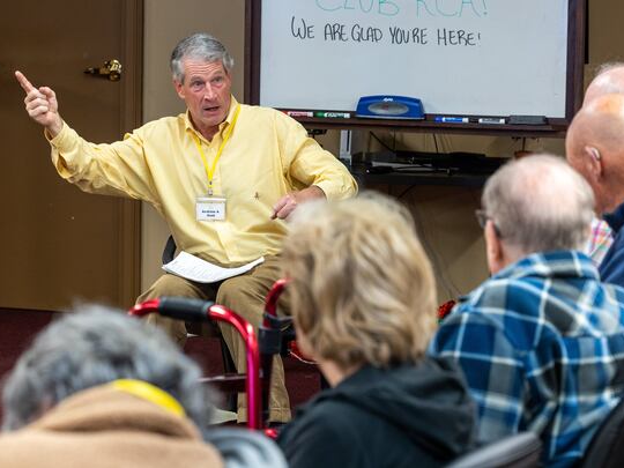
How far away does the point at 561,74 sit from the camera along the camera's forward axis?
293 inches

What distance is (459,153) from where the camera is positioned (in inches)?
326

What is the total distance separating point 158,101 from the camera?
9.39m

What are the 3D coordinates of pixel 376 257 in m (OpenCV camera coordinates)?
(0.08, 0.03, 2.51)

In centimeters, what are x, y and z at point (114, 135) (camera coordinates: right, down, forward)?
(-95, -47, 948)

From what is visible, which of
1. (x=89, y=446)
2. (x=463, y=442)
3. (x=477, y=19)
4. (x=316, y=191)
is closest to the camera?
(x=89, y=446)

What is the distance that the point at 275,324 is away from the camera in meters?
3.94

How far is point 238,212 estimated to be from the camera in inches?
250

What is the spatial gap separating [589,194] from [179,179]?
3.40 m

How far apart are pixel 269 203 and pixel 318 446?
3996mm

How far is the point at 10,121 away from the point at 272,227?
3.71 m

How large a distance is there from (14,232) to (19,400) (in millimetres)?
8074

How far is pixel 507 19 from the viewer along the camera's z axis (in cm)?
753

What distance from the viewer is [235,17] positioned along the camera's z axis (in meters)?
9.22

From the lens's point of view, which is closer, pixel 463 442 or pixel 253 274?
pixel 463 442

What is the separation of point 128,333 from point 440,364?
852 millimetres

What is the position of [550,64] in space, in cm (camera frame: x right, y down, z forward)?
(91, -65, 746)

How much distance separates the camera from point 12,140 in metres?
9.81

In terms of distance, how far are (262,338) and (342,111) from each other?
380 centimetres

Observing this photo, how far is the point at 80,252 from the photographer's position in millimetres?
9852

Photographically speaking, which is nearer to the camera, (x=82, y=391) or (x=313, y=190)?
(x=82, y=391)

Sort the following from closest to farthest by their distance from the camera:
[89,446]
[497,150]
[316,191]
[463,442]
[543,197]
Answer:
[89,446], [463,442], [543,197], [316,191], [497,150]

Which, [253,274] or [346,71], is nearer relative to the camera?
[253,274]
